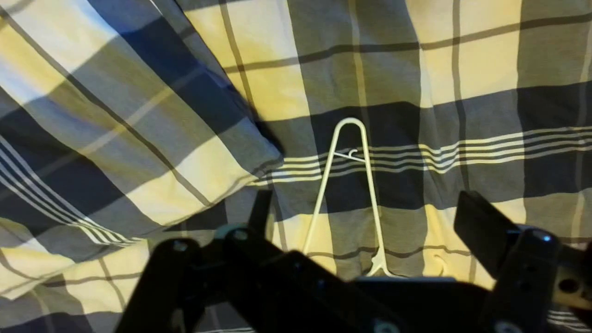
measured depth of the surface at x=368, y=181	50.0cm.
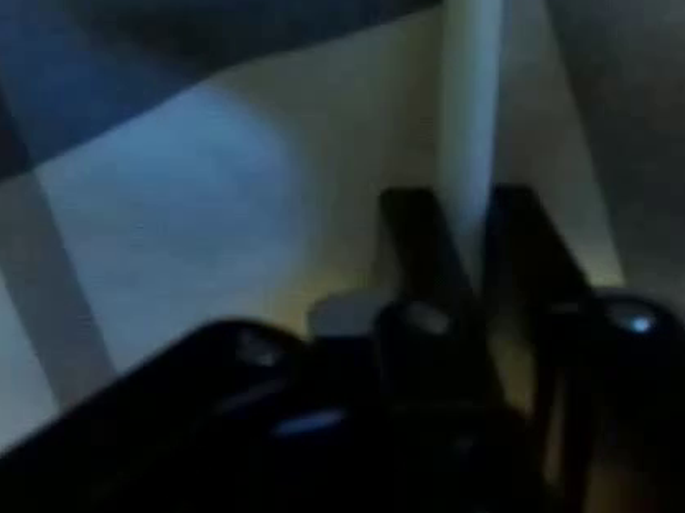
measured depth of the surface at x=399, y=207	16.0cm.
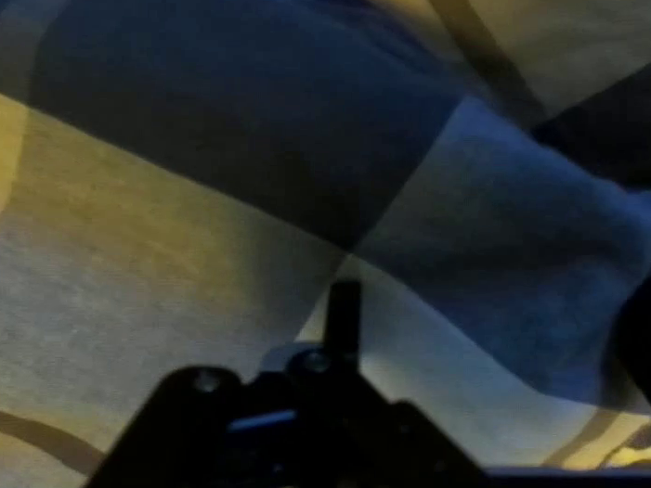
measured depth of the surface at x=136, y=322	15.6cm.
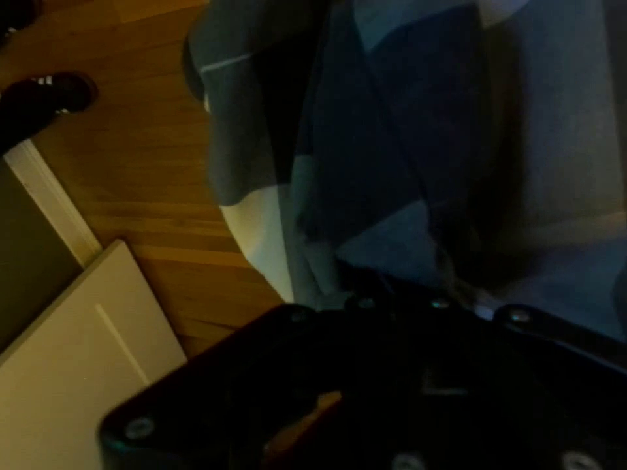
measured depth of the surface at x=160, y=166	139.9cm.
